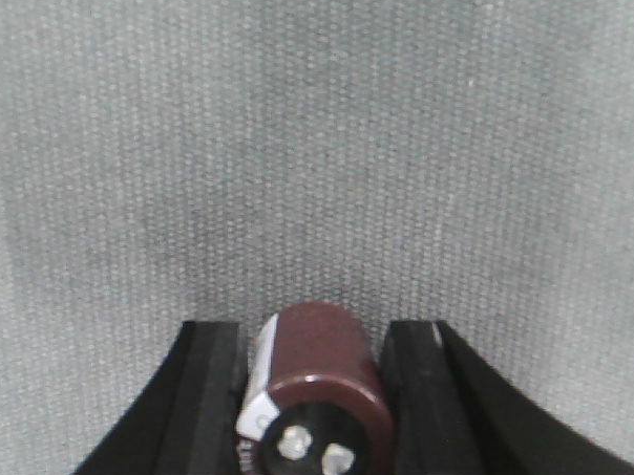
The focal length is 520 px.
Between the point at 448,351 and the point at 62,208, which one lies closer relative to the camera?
the point at 448,351

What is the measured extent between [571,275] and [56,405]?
0.439ft

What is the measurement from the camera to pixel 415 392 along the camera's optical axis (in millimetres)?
89

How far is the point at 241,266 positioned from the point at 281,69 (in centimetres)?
4.8

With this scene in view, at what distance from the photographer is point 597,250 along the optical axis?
0.13m

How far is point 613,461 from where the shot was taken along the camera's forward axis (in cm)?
6.8

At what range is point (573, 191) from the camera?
0.12 meters

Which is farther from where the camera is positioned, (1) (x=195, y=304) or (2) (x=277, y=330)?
(1) (x=195, y=304)

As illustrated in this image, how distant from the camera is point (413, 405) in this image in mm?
86

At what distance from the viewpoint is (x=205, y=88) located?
11.7 cm

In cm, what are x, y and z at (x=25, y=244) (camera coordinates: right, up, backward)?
(-7.0, -0.2, -12.6)

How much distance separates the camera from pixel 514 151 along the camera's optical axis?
0.12 meters

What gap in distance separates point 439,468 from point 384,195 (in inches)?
2.54

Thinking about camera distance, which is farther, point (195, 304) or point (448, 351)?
point (195, 304)

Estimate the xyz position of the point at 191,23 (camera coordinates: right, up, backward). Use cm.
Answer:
(-2.8, 4.7, -11.4)

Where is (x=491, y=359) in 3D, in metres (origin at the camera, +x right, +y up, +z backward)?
(0.044, -0.031, -0.133)

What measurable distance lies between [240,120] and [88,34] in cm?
3.8

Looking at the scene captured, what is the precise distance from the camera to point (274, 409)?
8.8 cm

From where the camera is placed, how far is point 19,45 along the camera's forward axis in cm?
11.5
